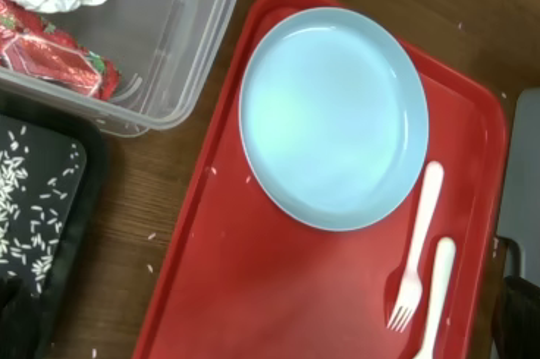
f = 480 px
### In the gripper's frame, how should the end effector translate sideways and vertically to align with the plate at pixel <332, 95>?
Right: 5.6 cm, down: 7.9 cm.

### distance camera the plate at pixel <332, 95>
Around 41.0 cm.

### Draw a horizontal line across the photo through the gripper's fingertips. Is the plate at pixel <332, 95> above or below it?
Above.

